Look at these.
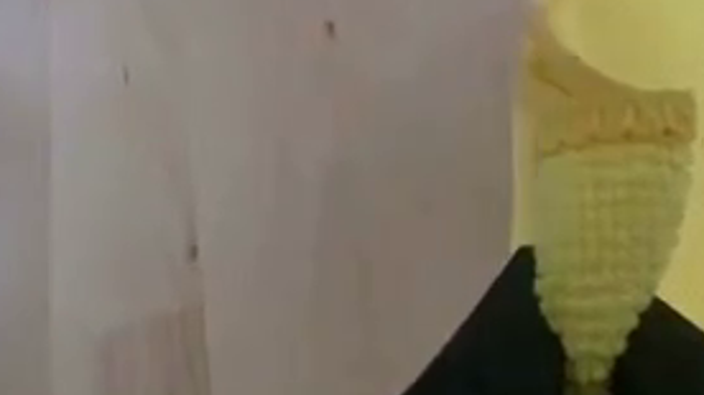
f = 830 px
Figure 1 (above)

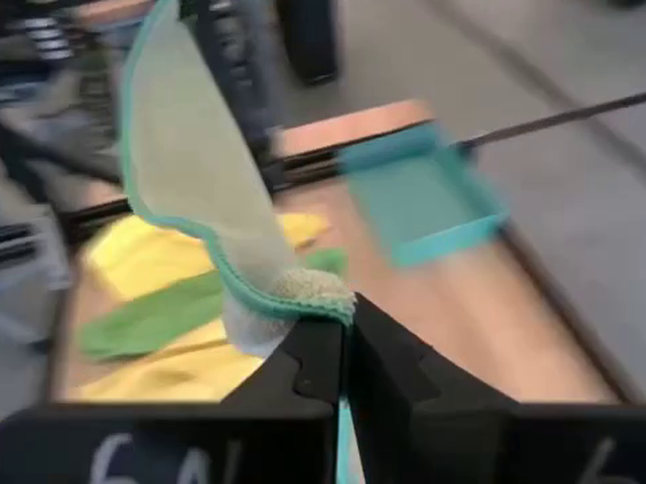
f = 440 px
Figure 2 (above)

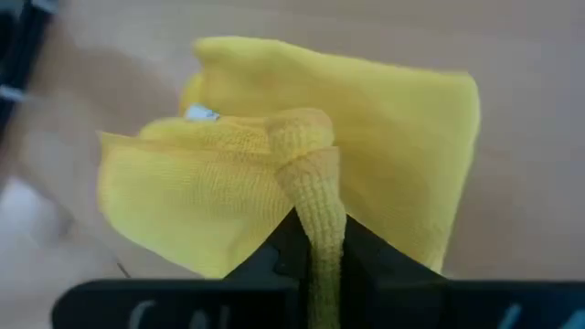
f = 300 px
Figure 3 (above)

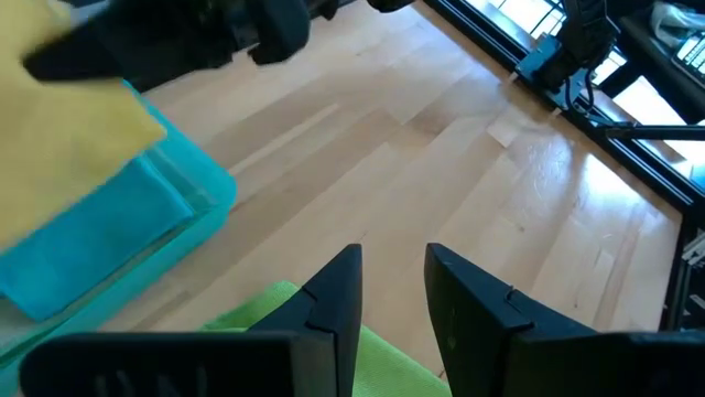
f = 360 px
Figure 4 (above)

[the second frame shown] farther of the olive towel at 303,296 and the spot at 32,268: The spot at 32,268
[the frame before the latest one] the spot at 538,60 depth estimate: 110 mm
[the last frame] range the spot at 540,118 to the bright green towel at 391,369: 547 mm
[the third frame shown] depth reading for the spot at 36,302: 271 mm
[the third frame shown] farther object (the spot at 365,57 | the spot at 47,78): The spot at 47,78
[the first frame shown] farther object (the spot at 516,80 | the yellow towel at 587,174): The spot at 516,80
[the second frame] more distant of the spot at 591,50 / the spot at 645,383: The spot at 591,50
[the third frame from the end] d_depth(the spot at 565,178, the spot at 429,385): 1988 mm
